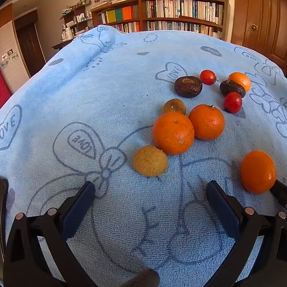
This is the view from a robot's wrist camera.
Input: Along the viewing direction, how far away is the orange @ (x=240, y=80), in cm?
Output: ~16.2 centimetres
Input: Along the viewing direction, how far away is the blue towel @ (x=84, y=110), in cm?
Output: ~17.1 centimetres
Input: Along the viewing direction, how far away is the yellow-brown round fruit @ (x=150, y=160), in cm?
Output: ~10.1 centimetres
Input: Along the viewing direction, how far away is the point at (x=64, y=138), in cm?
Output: ~14.3 centimetres
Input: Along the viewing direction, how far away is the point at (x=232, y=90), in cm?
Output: ~14.9 centimetres
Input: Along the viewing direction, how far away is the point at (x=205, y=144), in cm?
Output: ~12.9 centimetres
